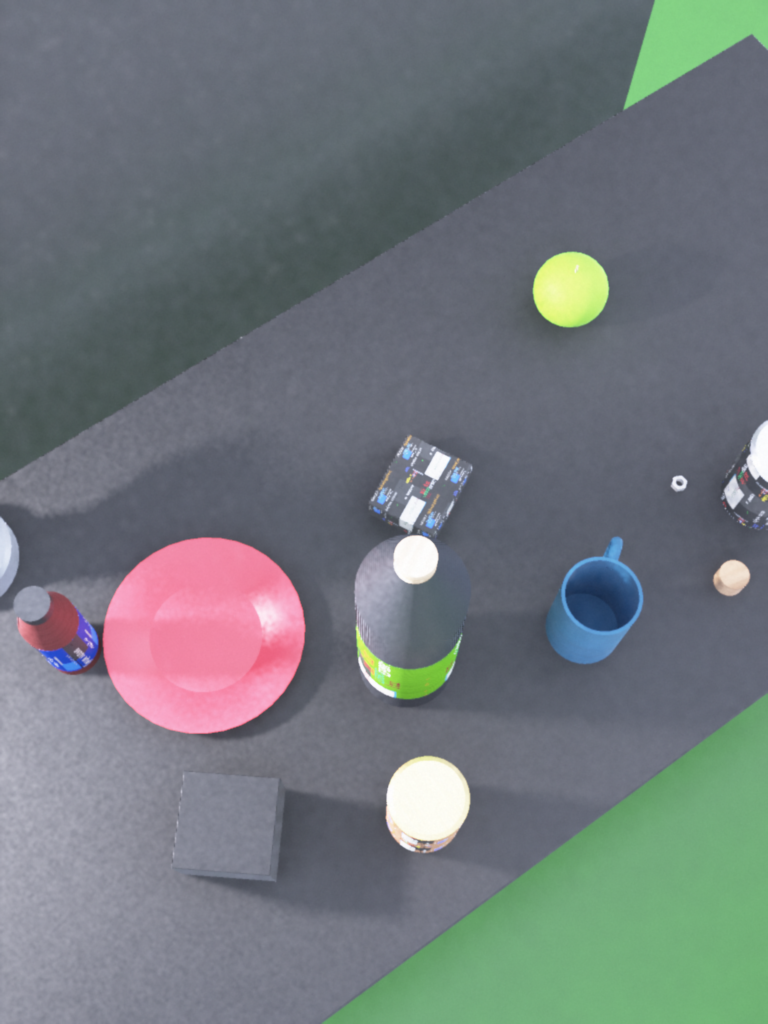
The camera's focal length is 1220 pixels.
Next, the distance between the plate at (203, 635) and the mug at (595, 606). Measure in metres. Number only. 0.370
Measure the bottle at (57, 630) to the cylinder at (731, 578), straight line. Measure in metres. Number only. 0.614
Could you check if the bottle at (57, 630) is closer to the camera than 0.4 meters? No
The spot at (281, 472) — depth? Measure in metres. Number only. 1.205
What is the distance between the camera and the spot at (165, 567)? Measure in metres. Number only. 1.157
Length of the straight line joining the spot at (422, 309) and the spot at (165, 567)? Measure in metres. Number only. 0.378
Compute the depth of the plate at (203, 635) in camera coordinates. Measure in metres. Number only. 1.143
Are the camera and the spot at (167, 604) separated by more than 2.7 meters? No
